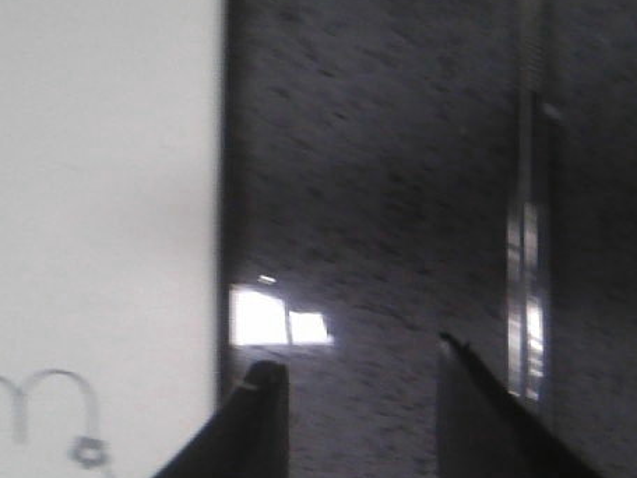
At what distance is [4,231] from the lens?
21.5 cm

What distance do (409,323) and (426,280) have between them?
0.015 m

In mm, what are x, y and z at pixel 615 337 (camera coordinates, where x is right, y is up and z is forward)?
(93, -31, 212)

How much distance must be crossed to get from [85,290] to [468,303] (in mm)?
118

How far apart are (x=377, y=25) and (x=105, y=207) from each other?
0.099 m

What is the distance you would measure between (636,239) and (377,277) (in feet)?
0.264

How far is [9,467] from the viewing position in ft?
0.733

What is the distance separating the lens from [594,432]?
21.6 cm

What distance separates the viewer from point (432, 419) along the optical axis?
0.716ft

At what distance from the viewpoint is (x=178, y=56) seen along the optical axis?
8.08 inches

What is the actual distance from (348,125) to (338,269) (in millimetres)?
44

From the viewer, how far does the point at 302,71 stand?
0.207 m

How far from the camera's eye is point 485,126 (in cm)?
20.6

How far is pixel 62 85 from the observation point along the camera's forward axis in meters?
0.208

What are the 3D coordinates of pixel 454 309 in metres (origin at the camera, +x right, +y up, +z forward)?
(0.043, -0.022, 0.213)

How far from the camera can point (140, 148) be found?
0.687ft

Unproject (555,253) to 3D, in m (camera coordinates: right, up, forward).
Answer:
(0.073, -0.005, 0.210)

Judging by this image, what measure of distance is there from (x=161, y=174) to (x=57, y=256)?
4.1 cm
